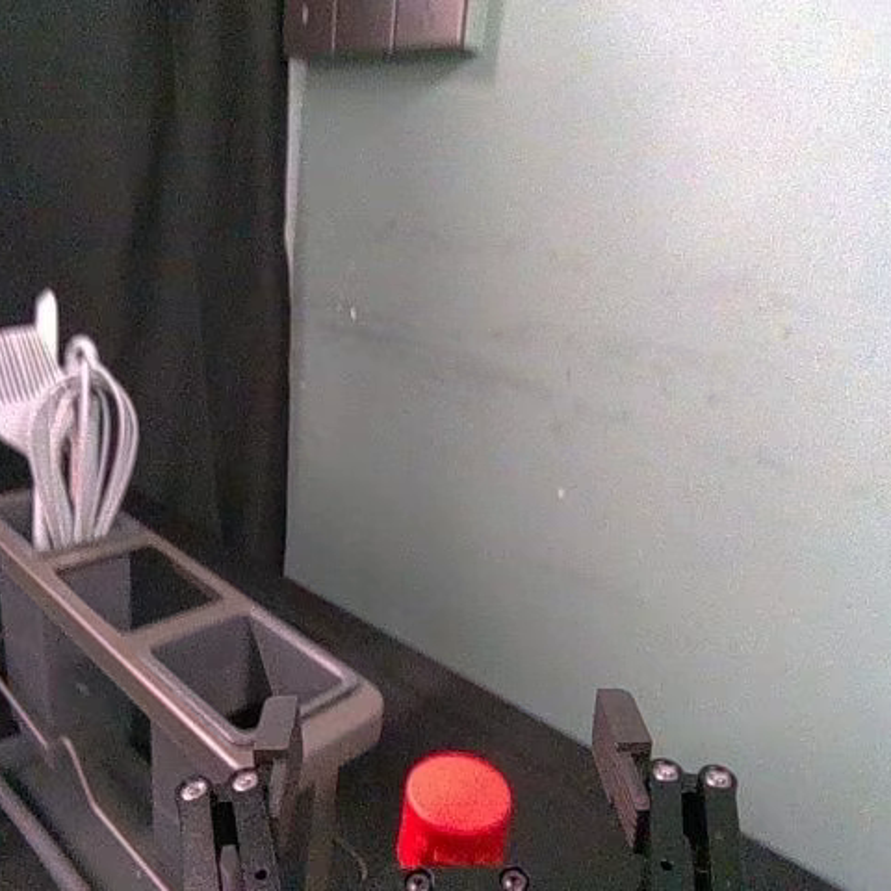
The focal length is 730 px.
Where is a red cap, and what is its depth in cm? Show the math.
Position in the image: (455, 825)
Opposite edges: (403, 810), (511, 810)
Apparent size = 511 - 403 = 108 px
Physical size ≈ 2.9 cm
Distance from the camera = focal length * physical size / apparent size = 730 * 2.9 / 108 = 19.6 cm
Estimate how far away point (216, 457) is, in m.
1.04
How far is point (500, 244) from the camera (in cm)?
77.8
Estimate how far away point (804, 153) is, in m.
0.58
